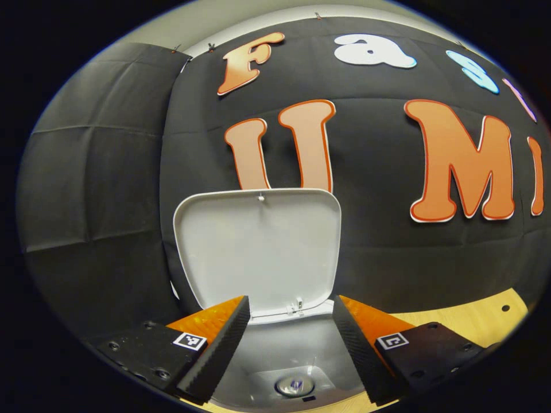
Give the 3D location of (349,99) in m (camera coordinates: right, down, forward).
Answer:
(0.170, -0.294, 0.345)

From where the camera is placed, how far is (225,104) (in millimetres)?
520

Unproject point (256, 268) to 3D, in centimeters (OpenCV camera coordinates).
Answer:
(-2.6, 9.0, 22.2)

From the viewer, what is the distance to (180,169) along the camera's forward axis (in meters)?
0.580

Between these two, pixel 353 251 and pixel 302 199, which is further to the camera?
pixel 353 251

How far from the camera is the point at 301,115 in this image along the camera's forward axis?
0.374 m

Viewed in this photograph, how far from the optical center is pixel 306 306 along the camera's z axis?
9.85 inches

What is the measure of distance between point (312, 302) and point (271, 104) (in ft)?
1.787

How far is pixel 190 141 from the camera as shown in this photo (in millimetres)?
568

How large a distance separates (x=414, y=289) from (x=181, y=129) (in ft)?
3.224

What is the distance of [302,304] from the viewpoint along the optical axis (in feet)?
0.813

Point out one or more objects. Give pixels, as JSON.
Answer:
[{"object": "white desktop bin", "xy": [290, 350]}, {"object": "wooden table", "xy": [467, 321]}, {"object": "pop can", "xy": [295, 385]}]

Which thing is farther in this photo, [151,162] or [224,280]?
[151,162]

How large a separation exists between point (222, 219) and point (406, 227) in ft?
1.284

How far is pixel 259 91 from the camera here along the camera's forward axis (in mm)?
459

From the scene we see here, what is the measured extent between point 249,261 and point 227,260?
0.027m

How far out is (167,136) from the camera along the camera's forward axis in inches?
23.16

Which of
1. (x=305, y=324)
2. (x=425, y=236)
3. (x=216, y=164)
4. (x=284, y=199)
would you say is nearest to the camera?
(x=284, y=199)
